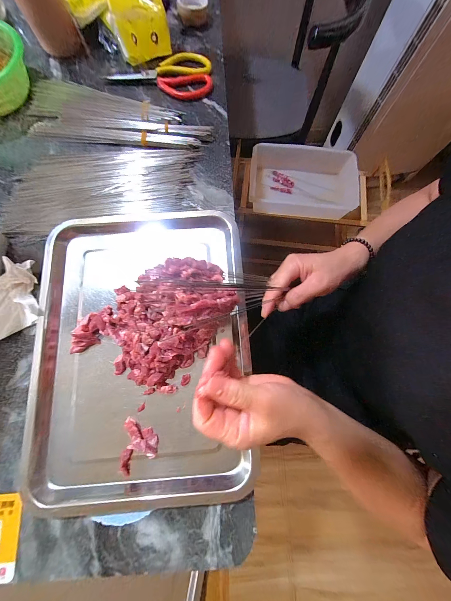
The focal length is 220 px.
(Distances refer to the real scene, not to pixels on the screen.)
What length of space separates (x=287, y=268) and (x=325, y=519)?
4.238 ft

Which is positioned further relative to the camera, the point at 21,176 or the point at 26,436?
the point at 21,176

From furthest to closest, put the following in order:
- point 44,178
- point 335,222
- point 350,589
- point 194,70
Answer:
point 350,589, point 335,222, point 194,70, point 44,178

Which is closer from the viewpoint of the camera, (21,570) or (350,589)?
(21,570)

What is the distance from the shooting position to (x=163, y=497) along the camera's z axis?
264mm

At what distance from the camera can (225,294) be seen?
0.26 m

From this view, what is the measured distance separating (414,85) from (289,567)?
1.88 metres

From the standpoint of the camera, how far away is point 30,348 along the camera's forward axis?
1.061 ft

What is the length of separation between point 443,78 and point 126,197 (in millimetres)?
1173

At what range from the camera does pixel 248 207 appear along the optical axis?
747mm

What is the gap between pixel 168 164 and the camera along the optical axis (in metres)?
0.38

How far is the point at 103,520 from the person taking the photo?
274 mm

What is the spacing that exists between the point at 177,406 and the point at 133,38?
2.452ft

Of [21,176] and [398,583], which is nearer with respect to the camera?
[21,176]

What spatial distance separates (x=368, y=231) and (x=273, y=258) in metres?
0.71

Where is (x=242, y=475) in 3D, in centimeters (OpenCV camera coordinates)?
(2.1, 22.0, 27.8)

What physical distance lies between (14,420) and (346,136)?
59.36 inches

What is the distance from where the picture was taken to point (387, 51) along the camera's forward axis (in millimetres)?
826

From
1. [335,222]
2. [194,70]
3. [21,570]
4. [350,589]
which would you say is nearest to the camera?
[21,570]

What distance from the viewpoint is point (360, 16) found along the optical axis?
1.838 feet

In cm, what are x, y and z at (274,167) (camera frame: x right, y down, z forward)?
(17.4, -47.2, 78.2)

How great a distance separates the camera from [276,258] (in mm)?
1051

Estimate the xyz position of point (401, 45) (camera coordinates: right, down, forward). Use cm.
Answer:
(64.9, -94.1, 81.5)
